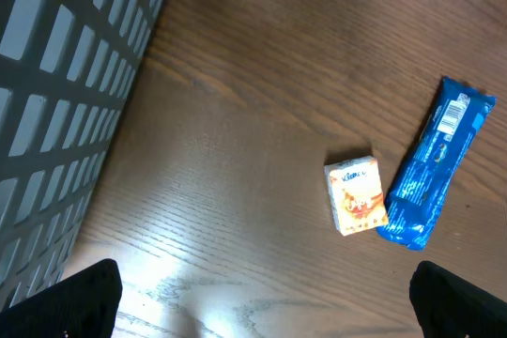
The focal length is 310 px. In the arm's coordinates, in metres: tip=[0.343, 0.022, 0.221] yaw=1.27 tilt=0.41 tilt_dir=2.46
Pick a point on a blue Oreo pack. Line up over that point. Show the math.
Blue Oreo pack: at (415, 200)
Going straight down, the gripper lands at: (228, 185)
Error right in the picture ≈ 0.202 m
Error up in the picture ≈ -0.016 m
Picture right, in the arm's axes = (cos(yaw), sin(yaw)) = (cos(1.27), sin(1.27)) = (0.296, 0.955)
Picture up, in the arm's axes = (-sin(yaw), cos(yaw)) = (-0.955, 0.296)
Move = error right · picture right + error up · picture up = 0.202 · (0.296, 0.955) + (-0.016) · (-0.955, 0.296) = (0.075, 0.188) m
Goal = tip + move = (0.343, 0.022) + (0.075, 0.188) = (0.418, 0.210) m
Distance to move = √(0.075² + 0.188²) = 0.202 m
Lined up to begin with (within 0.02 m)? 0.202 ≥ 0.02, so no
